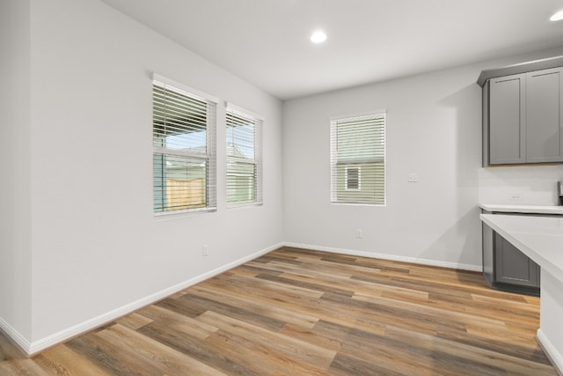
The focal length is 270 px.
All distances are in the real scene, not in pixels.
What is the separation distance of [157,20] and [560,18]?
372 cm

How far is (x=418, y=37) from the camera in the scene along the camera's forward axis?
284 cm

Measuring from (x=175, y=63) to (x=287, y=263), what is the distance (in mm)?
2866

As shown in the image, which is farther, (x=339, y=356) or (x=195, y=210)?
(x=195, y=210)

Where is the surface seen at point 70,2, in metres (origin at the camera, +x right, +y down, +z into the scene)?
(-1.59, -1.40, 2.06)

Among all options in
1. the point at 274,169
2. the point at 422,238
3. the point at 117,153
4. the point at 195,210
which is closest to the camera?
the point at 117,153

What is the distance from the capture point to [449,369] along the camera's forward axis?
5.54 ft

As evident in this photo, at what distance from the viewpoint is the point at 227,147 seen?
367 centimetres

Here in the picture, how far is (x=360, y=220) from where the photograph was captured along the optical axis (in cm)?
429

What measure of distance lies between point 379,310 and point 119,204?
2484 mm

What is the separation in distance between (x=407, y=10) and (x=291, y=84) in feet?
6.47

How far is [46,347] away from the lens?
1.93m

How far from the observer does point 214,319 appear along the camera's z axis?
2334 millimetres

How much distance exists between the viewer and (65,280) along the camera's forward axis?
2.04 m

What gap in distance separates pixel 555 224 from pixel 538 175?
216cm

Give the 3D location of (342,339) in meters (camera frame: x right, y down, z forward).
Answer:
(0.45, 1.12, 2.02)

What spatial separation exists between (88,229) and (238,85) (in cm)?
260

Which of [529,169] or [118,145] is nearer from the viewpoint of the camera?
[118,145]

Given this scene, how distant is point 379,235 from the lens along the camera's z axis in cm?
414

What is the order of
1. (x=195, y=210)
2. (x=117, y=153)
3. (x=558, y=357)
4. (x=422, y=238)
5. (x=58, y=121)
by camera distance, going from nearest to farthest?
(x=558, y=357)
(x=58, y=121)
(x=117, y=153)
(x=195, y=210)
(x=422, y=238)

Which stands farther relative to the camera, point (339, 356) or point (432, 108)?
point (432, 108)

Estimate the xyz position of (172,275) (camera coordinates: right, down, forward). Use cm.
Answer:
(-115, 92, 289)

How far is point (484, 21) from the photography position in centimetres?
256
